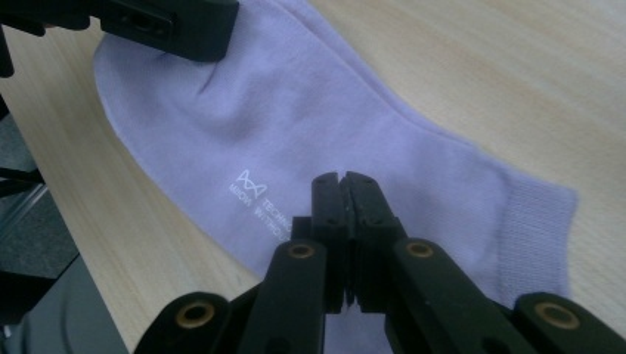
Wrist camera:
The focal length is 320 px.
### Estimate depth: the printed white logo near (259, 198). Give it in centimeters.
12.3 cm from the camera.

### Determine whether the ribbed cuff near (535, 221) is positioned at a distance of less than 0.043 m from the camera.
Nope

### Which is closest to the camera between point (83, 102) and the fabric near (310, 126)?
The fabric near (310, 126), it seems.

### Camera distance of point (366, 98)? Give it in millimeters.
It's roughly 134 mm from the lens.

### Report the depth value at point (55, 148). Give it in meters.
Estimated at 0.184 m.

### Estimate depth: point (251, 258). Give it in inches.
I'd say 4.8 in.

